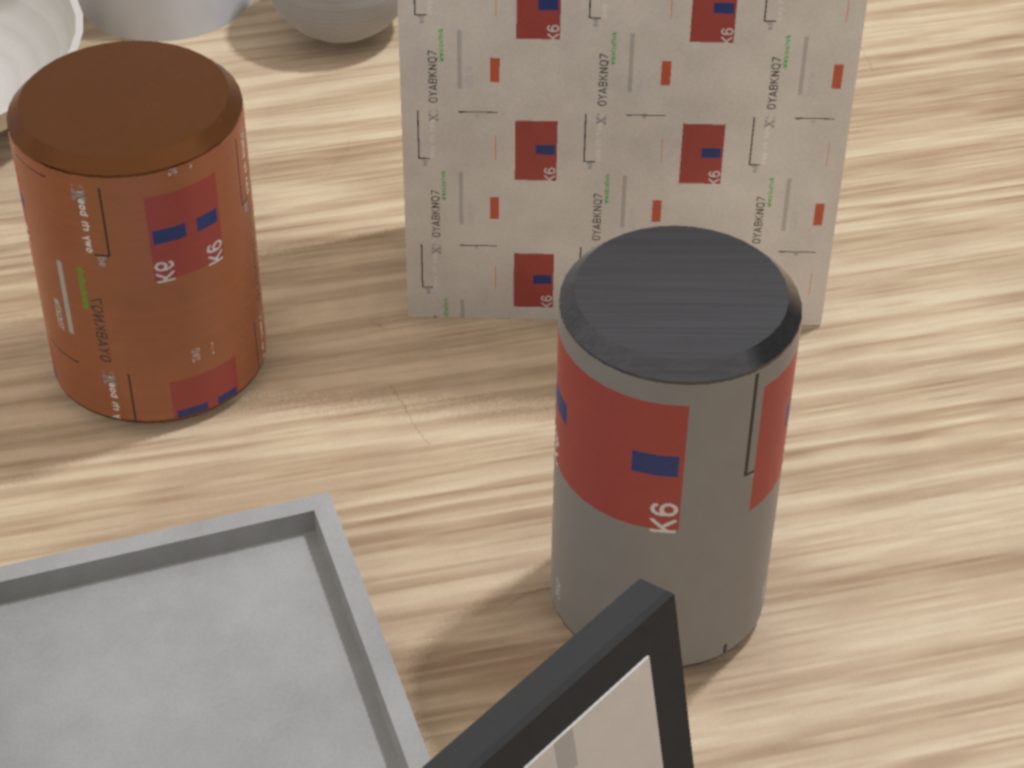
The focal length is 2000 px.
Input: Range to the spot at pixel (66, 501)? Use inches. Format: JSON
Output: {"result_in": 25.6}
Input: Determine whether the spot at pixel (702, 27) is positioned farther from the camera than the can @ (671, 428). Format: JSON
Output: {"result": true}
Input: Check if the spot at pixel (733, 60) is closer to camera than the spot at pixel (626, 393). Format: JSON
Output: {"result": false}
